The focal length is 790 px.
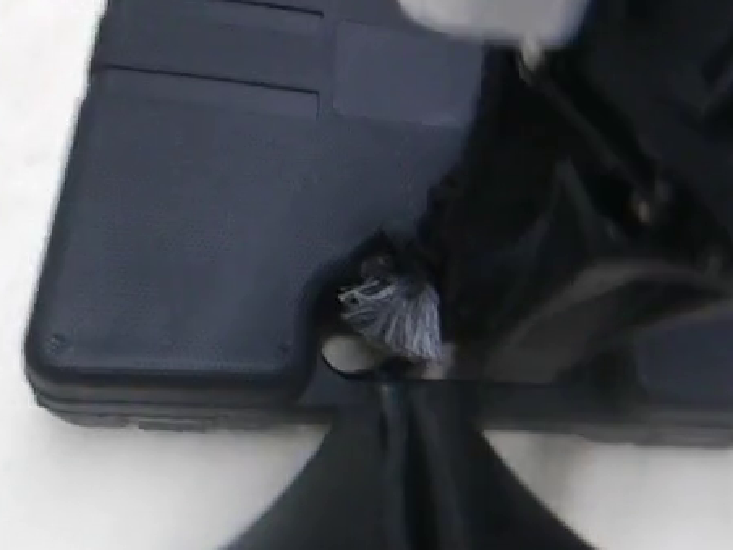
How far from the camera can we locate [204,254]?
0.253 metres

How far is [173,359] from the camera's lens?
23.8 cm

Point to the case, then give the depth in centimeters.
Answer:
[204, 238], 25.5 centimeters

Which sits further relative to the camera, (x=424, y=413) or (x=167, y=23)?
(x=167, y=23)

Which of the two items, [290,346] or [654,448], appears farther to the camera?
[654,448]

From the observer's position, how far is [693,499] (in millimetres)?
304

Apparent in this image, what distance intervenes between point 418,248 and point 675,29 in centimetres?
12.7

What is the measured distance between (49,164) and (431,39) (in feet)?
0.534

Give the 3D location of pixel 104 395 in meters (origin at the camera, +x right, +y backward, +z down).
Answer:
(-0.076, -0.237, 0.035)

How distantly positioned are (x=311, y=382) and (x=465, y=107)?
11.7 centimetres

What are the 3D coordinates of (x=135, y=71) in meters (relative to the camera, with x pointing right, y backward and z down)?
(-0.079, -0.279, -0.070)

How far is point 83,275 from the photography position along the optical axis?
245 mm

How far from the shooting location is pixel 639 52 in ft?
0.501

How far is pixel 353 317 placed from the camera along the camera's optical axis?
0.255 meters

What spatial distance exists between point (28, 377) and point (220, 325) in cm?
5.5

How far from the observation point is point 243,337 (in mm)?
244

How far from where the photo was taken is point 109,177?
0.260 meters

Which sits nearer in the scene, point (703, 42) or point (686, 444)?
point (703, 42)
